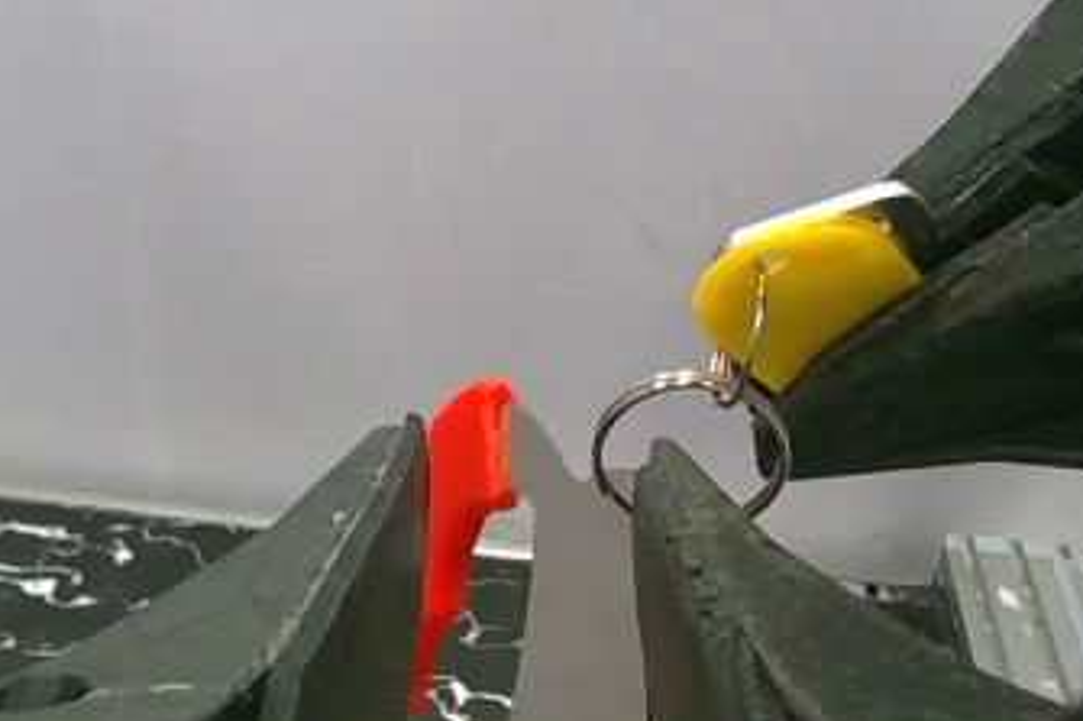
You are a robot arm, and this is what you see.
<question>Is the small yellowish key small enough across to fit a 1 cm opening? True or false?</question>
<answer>False</answer>
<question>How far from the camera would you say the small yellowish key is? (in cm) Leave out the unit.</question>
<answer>13.1</answer>
